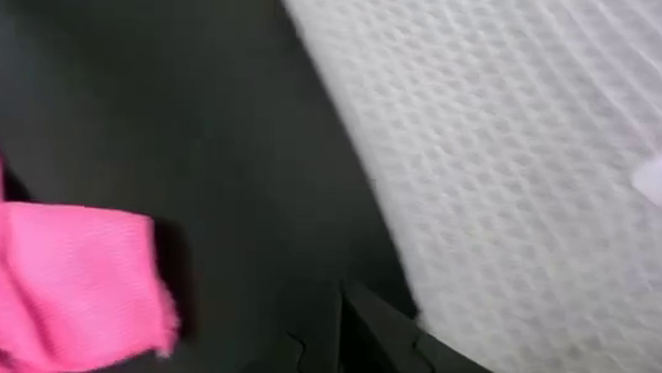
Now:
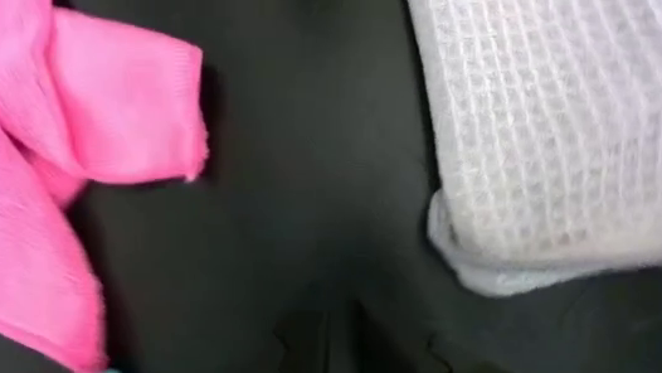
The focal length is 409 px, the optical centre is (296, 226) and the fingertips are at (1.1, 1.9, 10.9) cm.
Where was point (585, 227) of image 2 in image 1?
[593, 336]
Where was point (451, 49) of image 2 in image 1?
[399, 172]
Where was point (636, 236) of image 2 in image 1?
[652, 331]
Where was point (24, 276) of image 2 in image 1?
out of view
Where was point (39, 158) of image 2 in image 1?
[13, 358]
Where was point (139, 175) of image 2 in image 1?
[111, 357]
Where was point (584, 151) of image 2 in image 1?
[571, 255]
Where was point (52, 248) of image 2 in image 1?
out of view
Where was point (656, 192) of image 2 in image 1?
out of view
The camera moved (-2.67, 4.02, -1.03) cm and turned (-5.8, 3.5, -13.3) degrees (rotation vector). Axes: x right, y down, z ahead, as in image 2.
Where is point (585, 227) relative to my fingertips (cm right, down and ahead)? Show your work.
Match in image 1: (593, 336)
Lens distortion: small
Corrected for the turn = (593, 336) rotated by (5.8, -3.5, 13.3) degrees = (523, 347)
Parallax in y = 347 - 227 = 120 px
Pixels from centre = 347 - 226 = 121 px
Depth = (focal length · move down - pixels from centre · move ahead) / parallax = (409 · 4.02 - 121 · (-1.03)) / 120 = (1644.18 - (-124.63)) / 120 = 1768.81 / 120 = 14.7 cm
Right of the camera = (x - centre x) · depth / focal length = (585 - 296) · 14.7 / 409 = 10.4 cm
Down from the camera = (y - centre y) · depth / focal length = (227 - 226) · 14.7 / 409 = 0.0 cm
From the fingertips = (right, down, depth) - fingertips = (10.4, 0.0, 14.7) - (1.1, 1.9, 10.9) = (9.3, -1.9, 3.8) cm
Is that point where the fingertips would close? no
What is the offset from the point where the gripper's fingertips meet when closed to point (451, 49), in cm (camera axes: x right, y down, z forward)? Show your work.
Match in image 1: (399, 172)
Lens distortion: small
Corrected for the turn = (399, 172) rotated by (5.8, -3.5, 13.3) degrees = (389, 153)
Parallax in y = 153 - 49 = 104 px
Pixels from centre = 153 - 226 = -73 px
Depth = (focal length · move down - pixels from centre · move ahead) / parallax = (409 · 4.02 - (-73) · (-1.03)) / 104 = (1644.18 - 75.19) / 104 = 1568.99 / 104 = 15.1 cm
Right of the camera = (x - centre x) · depth / focal length = (451 - 296) · 15.1 / 409 = 5.7 cm
Down from the camera = (y - centre y) · depth / focal length = (49 - 226) · 15.1 / 409 = -6.5 cm
From the fingertips = (right, down, depth) - fingertips = (5.7, -6.5, 15.1) - (1.1, 1.9, 10.9) = (4.6, -8.4, 4.2) cm
Is that point where the fingertips would close? no
